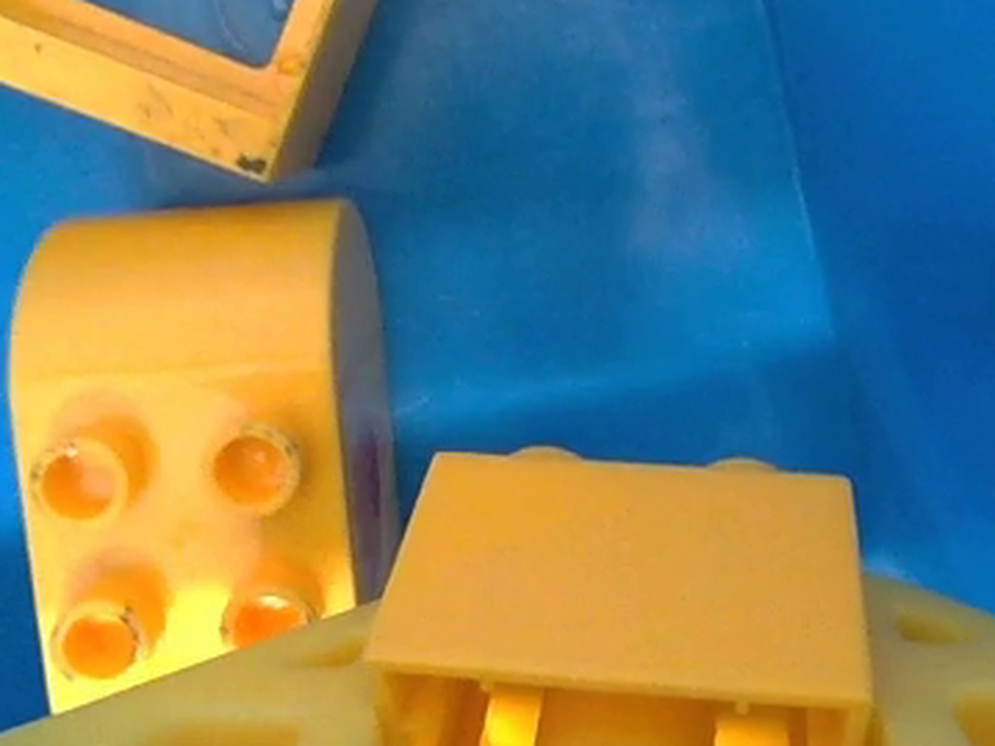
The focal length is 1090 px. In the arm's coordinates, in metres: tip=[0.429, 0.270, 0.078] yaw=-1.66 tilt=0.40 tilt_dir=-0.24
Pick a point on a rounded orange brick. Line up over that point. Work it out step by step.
Rounded orange brick: at (195, 453)
Going straight down, the gripper lands at: (625, 641)
Error right in the picture ~ -0.042 m
Error up in the picture ~ 0.013 m
Picture right, in the arm's axes = (cos(yaw), sin(yaw)) = (cos(-1.66), sin(-1.66)) = (-0.089, -0.996)
Picture up, in the arm's axes = (-sin(yaw), cos(yaw)) = (0.996, -0.089)
Move = error right * picture right + error up * picture up = -0.042 * (-0.089, -0.996) + 0.013 * (0.996, -0.089) = (0.017, 0.041) m
Goal = tip + move = (0.429, 0.270) + (0.017, 0.041) = (0.446, 0.311) m
Distance to move = sqrt(0.017**2 + 0.041**2) = 0.044 m
Lined up already (within 0.02 m)? 0.044 >= 0.02, so no
